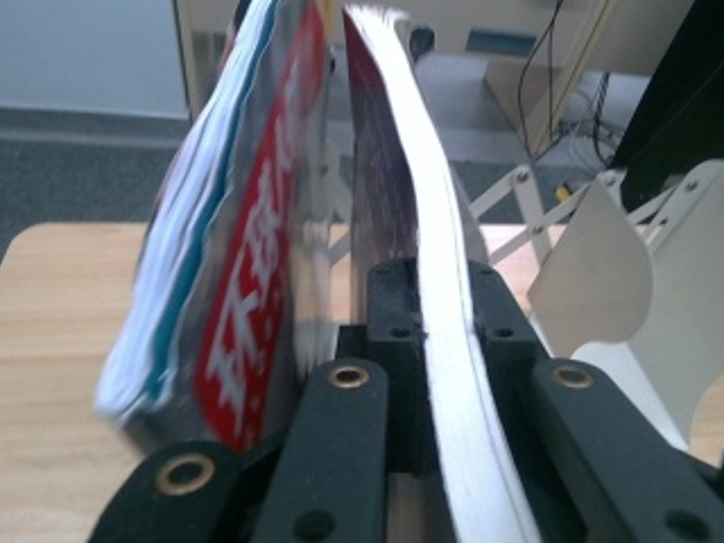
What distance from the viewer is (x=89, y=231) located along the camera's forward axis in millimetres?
430

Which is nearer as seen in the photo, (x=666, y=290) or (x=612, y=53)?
(x=666, y=290)

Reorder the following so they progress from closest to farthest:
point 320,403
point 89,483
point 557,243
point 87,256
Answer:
point 320,403, point 89,483, point 557,243, point 87,256

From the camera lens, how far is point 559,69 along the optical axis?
5.167 feet

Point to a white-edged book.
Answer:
(431,227)

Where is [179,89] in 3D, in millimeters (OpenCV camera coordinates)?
(-526, -527, 1435)

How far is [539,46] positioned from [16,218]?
154.6cm

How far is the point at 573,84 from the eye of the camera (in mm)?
1601

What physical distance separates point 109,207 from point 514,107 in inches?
55.86

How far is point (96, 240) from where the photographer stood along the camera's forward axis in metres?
0.42

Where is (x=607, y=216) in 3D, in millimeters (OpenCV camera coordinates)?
(164, -37, 321)

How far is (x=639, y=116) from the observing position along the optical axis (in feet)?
4.66

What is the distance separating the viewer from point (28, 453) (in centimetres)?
30.5

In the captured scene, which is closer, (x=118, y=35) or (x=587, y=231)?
(x=587, y=231)

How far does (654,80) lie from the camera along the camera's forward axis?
52.99 inches

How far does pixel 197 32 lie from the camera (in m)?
1.36

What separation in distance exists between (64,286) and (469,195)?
1.34 metres

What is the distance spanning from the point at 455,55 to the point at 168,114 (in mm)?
887
